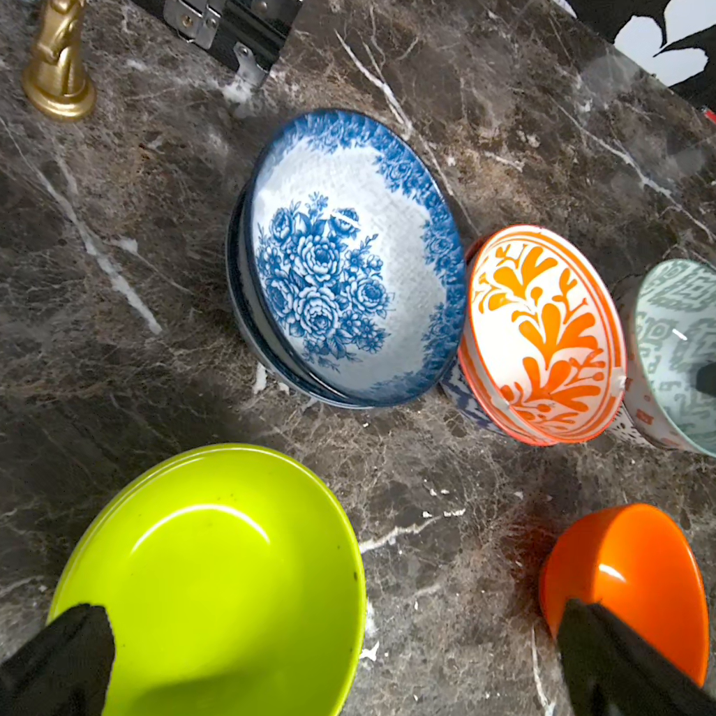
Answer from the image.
**Question:** How far do the arm's fingertips sit from the lime bowl at pixel 218,556?
A. 0.187 m B. 0.125 m
**Answer:** B.

**Question:** Is the plain orange bowl at pixel 619,562 left or right of the robot hand?
A. left B. right
**Answer:** B.

**Question:** By how much, and which way, is the blue-white floral bowl at pixel 349,222 off to the side of the gripper?
**Answer:** 0.008 m to the right

**Question:** After a 0.09 m push forward along its pointing axis, is the end effector still shy of the plain orange bowl at pixel 619,562?
A. No B. Yes
**Answer:** B.

**Question:** Find how much the blue-white floral bowl at pixel 349,222 is above or below the end effector axis, per the wrist camera.
A. 0.038 m down B. 0.038 m up
**Answer:** B.

**Question:** The blue-white floral bowl at pixel 349,222 — depth?
A. 0.125 m B. 0.065 m C. 0.242 m
**Answer:** C.

